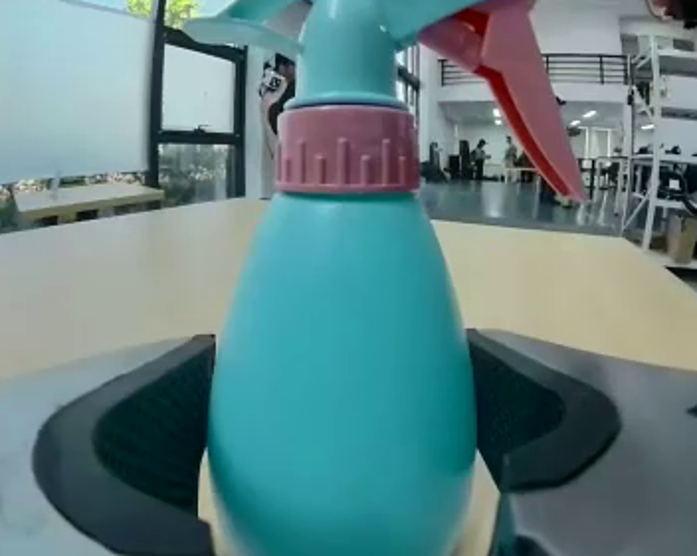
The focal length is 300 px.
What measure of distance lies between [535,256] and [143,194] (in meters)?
1.36

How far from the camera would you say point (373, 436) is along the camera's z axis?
6.1cm

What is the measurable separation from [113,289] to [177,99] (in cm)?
235.5

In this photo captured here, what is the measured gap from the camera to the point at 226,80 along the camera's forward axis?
2149 mm

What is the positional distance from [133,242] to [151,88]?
2067mm

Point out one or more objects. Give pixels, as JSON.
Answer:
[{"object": "red trigger", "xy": [513, 92]}, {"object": "pink collar", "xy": [345, 145]}]

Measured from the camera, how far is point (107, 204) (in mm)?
951

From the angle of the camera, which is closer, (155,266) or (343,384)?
(343,384)

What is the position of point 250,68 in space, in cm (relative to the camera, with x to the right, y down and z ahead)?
(-91.1, -187.6, 219.4)

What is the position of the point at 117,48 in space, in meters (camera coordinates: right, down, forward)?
(-1.630, -1.477, 1.327)

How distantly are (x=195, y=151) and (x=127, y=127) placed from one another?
61.7cm

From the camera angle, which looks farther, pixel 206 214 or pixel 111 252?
pixel 206 214

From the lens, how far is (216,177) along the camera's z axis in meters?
2.51

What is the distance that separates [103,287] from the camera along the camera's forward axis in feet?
0.95

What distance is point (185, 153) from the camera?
83.54 inches

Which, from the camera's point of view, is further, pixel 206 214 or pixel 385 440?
pixel 206 214

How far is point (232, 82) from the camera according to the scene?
220.2 cm

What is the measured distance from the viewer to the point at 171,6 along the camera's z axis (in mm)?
1463
